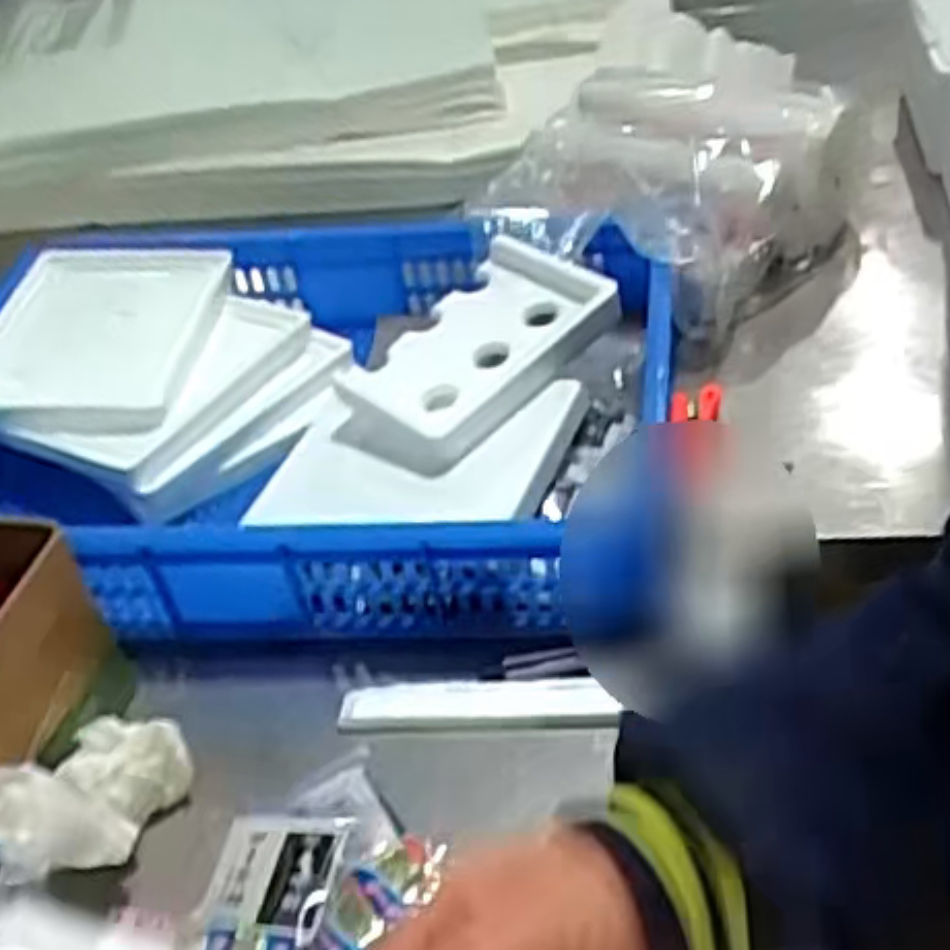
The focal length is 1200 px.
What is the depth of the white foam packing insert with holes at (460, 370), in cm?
86.3
